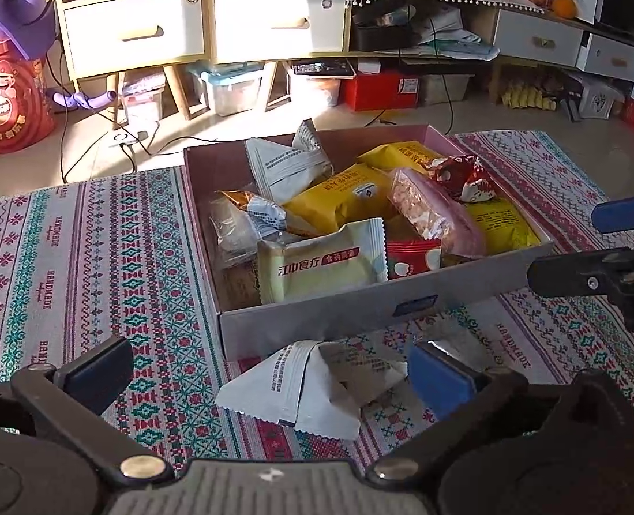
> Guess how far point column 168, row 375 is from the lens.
Around 9.7 inches.
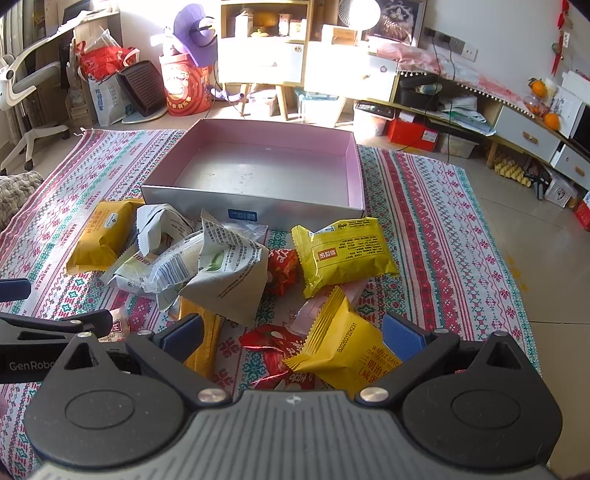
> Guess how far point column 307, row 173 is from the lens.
Around 15.3 inches.
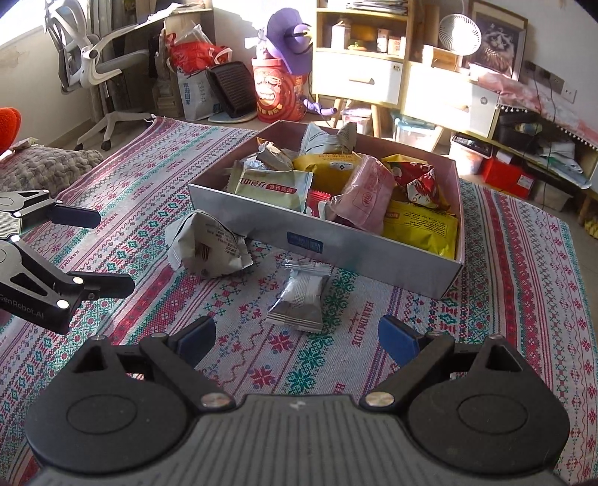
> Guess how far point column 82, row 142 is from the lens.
Around 51.6 inches.
